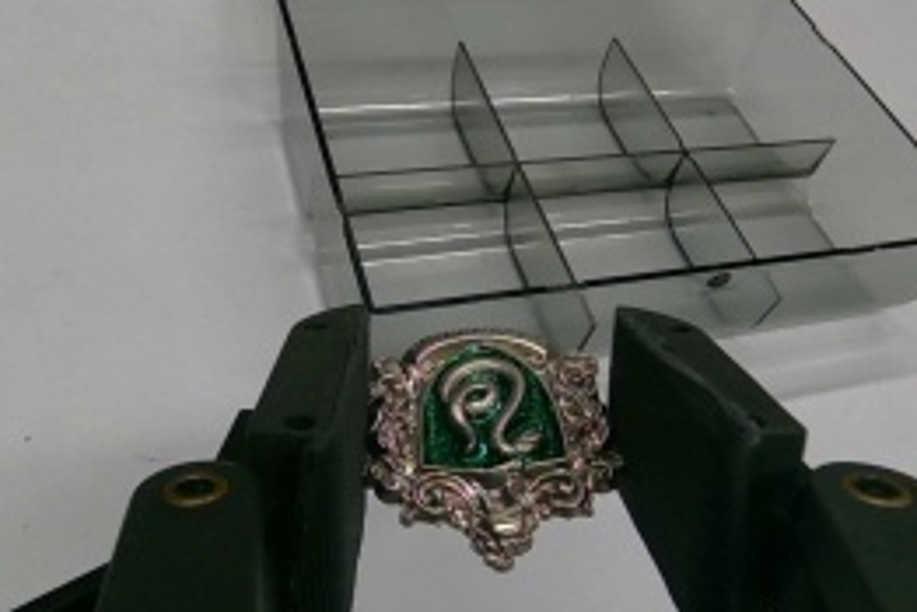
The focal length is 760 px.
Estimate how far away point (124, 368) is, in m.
0.195
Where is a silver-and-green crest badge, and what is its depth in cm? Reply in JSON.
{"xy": [491, 463], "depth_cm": 10.0}
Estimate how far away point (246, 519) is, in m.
0.068
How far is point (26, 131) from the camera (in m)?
0.235
